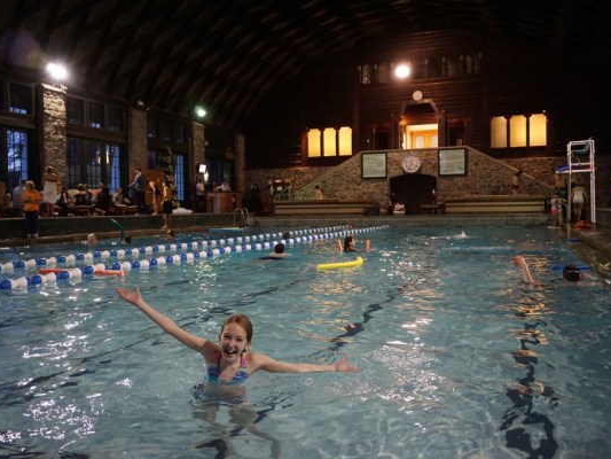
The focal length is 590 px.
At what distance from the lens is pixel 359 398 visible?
3.18 metres

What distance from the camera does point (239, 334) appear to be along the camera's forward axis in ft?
9.87

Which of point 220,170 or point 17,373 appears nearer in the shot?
point 17,373

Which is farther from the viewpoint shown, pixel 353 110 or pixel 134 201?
pixel 353 110

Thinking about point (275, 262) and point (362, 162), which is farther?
point (362, 162)

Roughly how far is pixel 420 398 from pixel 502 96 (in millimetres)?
27413

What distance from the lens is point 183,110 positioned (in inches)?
1073

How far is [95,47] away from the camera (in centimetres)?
2054

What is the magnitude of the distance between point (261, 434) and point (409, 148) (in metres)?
28.1

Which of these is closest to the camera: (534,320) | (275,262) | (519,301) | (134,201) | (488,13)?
(534,320)

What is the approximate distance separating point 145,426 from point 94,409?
0.40 meters

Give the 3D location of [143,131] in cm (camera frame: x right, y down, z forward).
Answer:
(-669, -405, 2439)

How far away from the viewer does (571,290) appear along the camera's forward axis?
644 centimetres

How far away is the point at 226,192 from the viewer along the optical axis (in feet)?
88.0

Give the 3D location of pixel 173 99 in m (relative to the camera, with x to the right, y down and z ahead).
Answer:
(-5.84, -5.76, 26.12)

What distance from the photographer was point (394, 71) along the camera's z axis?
29.8m

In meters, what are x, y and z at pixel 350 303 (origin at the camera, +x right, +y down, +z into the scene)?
(0.46, 0.75, 6.03)

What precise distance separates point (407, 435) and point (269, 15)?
78.1 feet

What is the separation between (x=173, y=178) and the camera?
25.4 m

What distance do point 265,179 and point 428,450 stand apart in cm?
3034

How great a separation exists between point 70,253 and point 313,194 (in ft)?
55.7

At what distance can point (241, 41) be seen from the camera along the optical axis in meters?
25.8

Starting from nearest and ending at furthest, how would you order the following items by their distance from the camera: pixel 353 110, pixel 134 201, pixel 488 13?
1. pixel 134 201
2. pixel 488 13
3. pixel 353 110
